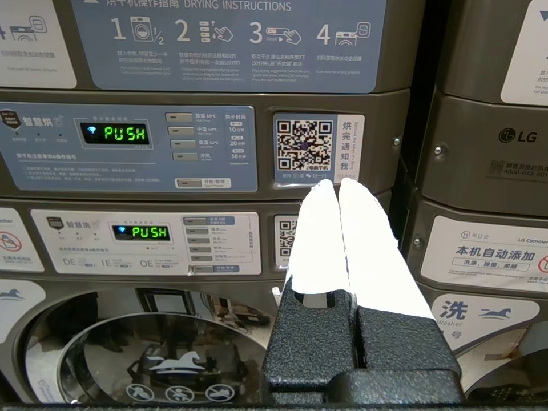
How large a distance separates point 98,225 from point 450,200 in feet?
1.422

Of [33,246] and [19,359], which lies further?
[19,359]

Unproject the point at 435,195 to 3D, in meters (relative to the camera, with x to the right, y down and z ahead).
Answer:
(0.198, -0.012, 0.437)

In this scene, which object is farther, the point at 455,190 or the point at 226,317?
the point at 226,317

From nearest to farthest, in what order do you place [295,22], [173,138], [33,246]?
[295,22], [173,138], [33,246]

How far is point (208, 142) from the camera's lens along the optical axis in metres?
0.410

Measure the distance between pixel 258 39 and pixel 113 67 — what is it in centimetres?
14.3

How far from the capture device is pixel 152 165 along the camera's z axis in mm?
428

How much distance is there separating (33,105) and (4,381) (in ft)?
2.203

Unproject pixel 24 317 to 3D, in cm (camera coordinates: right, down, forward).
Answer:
(-37.4, 17.0, 59.3)

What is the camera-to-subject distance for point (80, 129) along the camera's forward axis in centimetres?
41.1

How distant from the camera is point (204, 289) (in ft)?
1.758

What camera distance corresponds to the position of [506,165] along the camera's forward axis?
0.387 meters

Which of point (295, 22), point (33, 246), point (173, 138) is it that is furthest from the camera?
point (33, 246)

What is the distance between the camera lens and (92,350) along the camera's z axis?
653 mm

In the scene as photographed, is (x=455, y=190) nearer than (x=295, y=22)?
No

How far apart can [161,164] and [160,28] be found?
0.141 meters

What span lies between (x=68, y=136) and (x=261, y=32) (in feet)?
0.768

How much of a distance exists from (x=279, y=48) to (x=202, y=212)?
21.2 centimetres

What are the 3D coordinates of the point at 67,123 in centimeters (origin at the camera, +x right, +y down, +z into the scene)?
(-21.5, -8.6, 40.7)

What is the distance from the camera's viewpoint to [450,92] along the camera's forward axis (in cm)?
37.9

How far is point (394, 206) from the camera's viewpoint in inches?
20.47

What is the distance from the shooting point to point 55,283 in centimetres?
54.5
